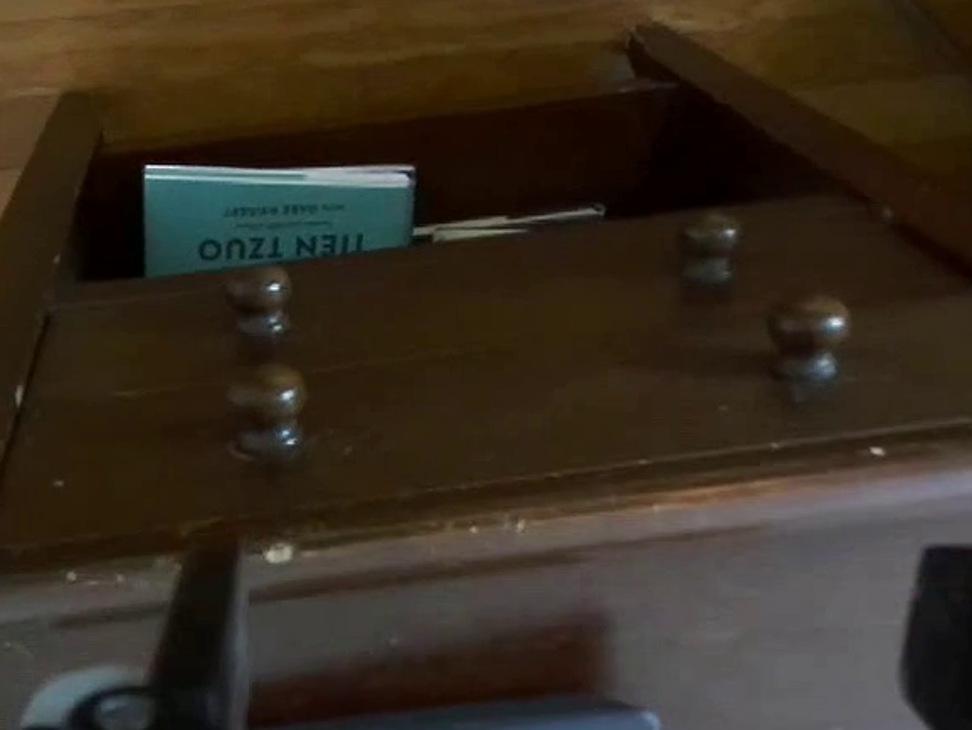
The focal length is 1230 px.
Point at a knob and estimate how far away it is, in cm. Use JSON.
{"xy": [811, 323], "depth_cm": 41.5}
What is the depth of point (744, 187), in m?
0.701
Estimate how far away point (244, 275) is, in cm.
50.0
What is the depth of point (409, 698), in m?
0.376
